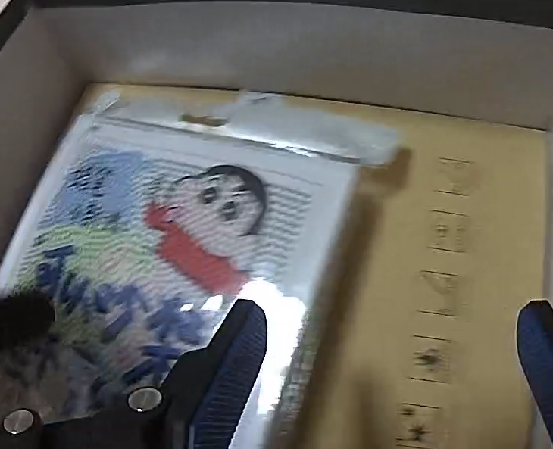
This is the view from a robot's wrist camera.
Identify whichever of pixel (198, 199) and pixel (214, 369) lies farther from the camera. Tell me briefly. The more distant is pixel (198, 199).
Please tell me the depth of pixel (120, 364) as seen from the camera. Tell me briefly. That's 17.7 centimeters.
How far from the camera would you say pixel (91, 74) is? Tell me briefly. Estimated at 26.7 centimeters.
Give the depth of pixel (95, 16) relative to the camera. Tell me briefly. Roughly 21.4 centimeters from the viewpoint.
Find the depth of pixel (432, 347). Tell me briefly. Depth: 17.4 centimeters.
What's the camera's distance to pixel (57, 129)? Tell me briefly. Around 27.0 centimeters.
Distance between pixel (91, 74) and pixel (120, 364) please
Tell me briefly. My estimate is 18.0 centimeters.
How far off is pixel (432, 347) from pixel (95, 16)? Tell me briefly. approx 22.5 centimeters
